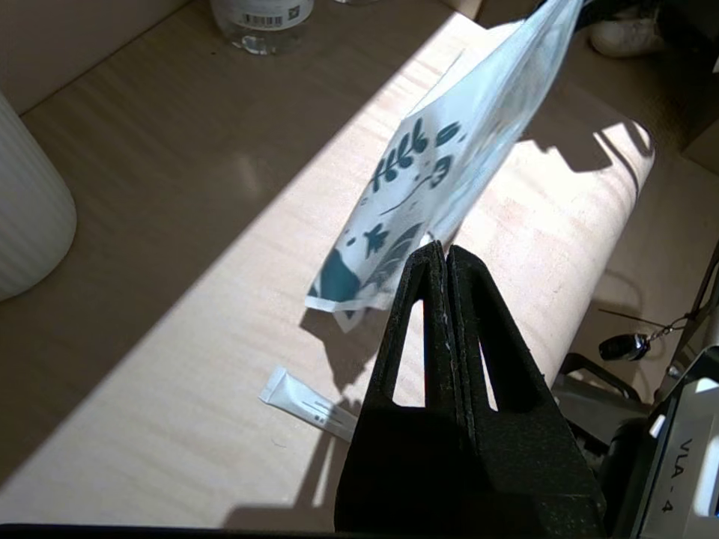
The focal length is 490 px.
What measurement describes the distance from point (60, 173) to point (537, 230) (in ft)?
0.963

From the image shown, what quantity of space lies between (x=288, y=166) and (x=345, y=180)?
0.121 feet

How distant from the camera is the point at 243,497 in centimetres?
23.5

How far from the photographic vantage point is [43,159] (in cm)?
24.3

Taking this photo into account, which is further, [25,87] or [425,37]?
[425,37]

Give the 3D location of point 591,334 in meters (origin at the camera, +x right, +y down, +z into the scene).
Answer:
(0.572, 0.159, 1.153)

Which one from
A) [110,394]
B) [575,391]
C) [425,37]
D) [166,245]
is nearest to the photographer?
[110,394]

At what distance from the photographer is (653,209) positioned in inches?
52.62

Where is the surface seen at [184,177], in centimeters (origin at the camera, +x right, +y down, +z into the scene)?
(-10.3, -5.5, 30.5)

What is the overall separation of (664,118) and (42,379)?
175.9cm

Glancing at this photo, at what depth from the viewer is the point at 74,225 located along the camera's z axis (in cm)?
27.6

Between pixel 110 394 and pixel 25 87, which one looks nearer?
pixel 110 394

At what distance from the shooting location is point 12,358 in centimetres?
24.9

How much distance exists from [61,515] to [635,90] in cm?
178.4

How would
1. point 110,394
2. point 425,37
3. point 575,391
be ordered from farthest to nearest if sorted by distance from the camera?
1. point 575,391
2. point 425,37
3. point 110,394

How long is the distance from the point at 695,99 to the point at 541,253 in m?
1.649

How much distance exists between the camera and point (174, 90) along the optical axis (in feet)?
1.087

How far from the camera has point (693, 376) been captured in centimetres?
41.6

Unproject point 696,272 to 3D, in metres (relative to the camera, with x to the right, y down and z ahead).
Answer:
(0.936, 0.009, 1.273)

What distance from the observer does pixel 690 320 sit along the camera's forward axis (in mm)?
467

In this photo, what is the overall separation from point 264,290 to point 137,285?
0.066 m

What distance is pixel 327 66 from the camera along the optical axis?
35.9cm

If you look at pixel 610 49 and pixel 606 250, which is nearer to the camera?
pixel 606 250
